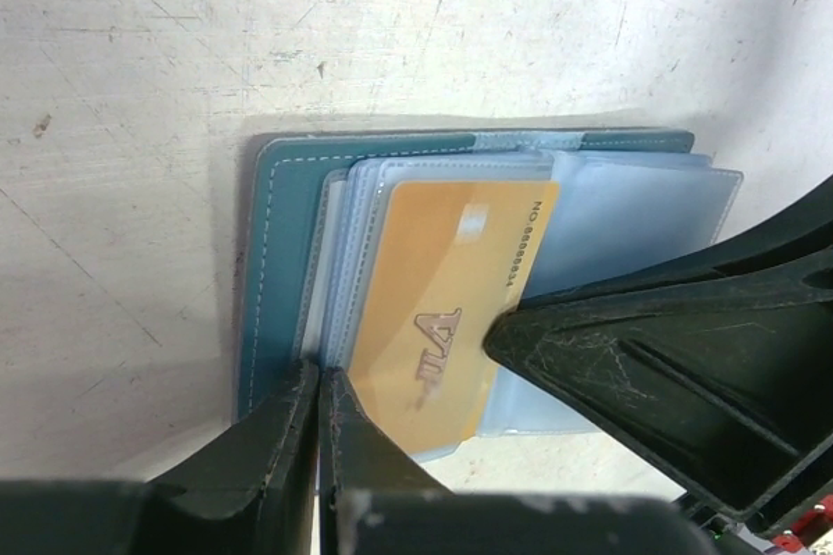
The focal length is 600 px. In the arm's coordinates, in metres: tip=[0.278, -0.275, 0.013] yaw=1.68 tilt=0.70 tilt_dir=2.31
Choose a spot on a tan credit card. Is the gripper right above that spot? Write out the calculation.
Tan credit card: pixel (462, 227)
Where the gripper would land: (302, 362)
Offset right in the image ≈ 0.038 m
Offset up in the image ≈ 0.033 m
Image right, in the arm's axes = (cos(yaw), sin(yaw)) = (cos(1.68), sin(1.68)) = (-0.109, 0.994)
Image up, in the arm's axes = (-sin(yaw), cos(yaw)) = (-0.994, -0.109)
Move = offset right × image right + offset up × image up = 0.038 × (-0.109, 0.994) + 0.033 × (-0.994, -0.109) = (-0.037, 0.034) m
New position = tip + move = (0.278, -0.275) + (-0.037, 0.034) = (0.241, -0.241) m
Distance to move = √((-0.037)² + 0.034²) = 0.050 m
Lined up (within 0.02 m)? 0.050 ≥ 0.02, so no
